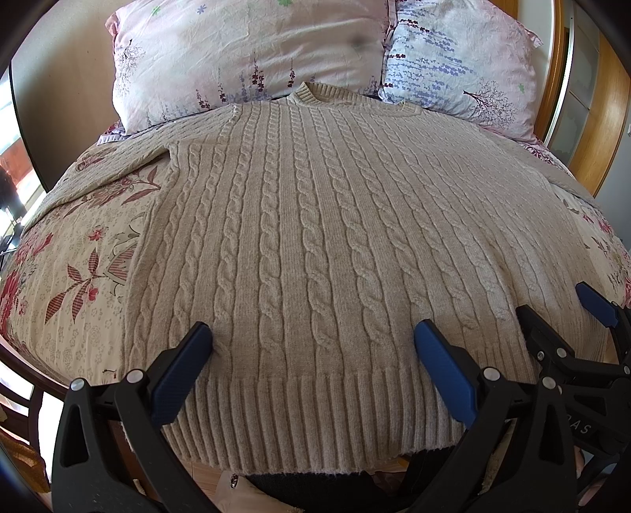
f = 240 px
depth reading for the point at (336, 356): 0.103 m.
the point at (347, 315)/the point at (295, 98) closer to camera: The point at (347, 315).
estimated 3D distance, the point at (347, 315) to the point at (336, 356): 0.021 m.
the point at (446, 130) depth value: 0.299 m.
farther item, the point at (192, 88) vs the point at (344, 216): The point at (192, 88).
